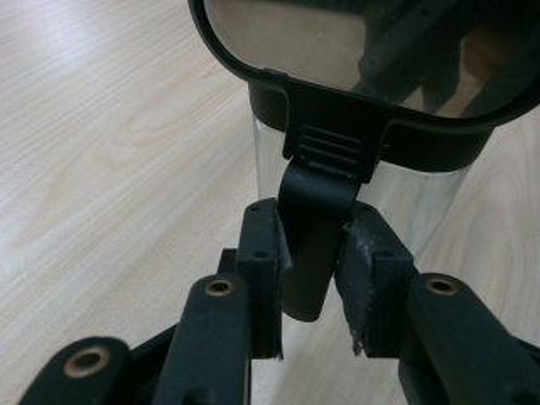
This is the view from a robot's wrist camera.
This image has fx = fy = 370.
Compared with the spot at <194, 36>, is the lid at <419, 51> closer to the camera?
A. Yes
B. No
A

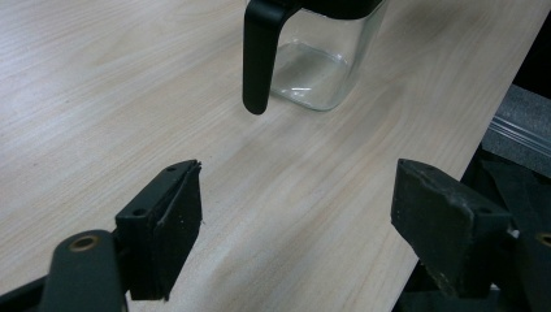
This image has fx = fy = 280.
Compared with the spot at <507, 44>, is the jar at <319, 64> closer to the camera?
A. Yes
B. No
A

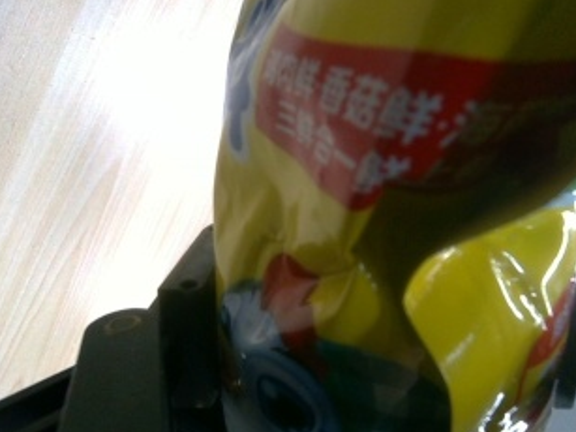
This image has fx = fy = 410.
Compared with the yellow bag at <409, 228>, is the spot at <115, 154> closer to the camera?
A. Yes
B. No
B

